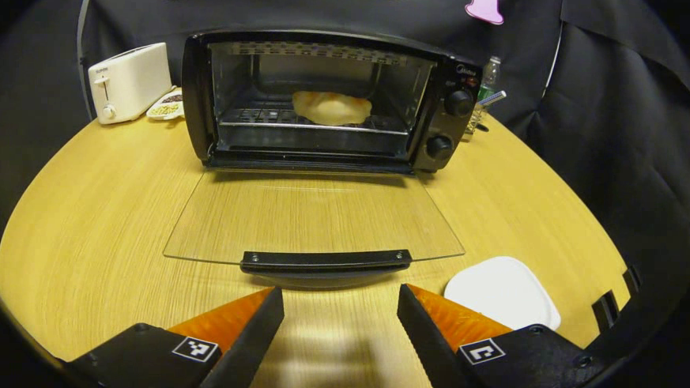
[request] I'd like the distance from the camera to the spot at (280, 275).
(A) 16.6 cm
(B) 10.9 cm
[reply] A
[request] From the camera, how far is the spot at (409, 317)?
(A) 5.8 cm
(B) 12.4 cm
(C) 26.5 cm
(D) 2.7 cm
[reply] B
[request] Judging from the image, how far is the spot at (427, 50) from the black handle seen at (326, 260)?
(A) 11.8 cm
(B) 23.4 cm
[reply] B
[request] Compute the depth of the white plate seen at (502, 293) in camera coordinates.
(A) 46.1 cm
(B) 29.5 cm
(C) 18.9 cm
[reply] C
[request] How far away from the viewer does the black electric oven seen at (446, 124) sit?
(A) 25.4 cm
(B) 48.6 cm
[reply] A
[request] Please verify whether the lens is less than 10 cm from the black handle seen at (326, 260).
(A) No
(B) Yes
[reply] A
